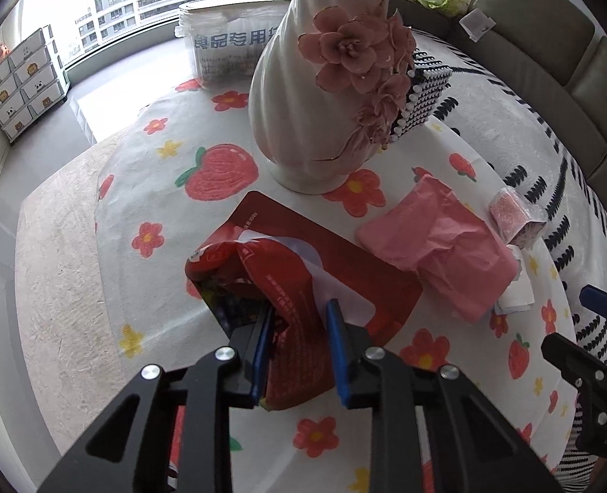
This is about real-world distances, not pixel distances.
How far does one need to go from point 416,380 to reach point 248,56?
391 mm

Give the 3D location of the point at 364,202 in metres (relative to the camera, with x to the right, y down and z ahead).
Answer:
(0.060, -0.043, 0.235)

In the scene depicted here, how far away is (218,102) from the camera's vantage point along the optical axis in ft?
0.939

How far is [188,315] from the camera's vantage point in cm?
17.1

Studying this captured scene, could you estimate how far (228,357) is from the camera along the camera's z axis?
70 millimetres

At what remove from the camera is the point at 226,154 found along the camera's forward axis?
24.3 centimetres

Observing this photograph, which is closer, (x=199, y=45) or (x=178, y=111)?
(x=199, y=45)

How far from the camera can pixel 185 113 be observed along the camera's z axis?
0.272 m

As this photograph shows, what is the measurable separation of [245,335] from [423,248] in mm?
152

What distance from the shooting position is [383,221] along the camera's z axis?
7.85 inches

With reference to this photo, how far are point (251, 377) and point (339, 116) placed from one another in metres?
0.143

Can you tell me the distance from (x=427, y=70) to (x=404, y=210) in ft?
0.572

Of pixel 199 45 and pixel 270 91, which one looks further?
pixel 199 45

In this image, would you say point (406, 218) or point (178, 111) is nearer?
point (406, 218)

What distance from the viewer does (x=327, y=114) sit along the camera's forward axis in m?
0.135

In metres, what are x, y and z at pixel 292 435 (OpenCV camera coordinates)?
(-0.007, 0.137, 0.141)

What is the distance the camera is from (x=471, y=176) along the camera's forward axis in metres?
0.285
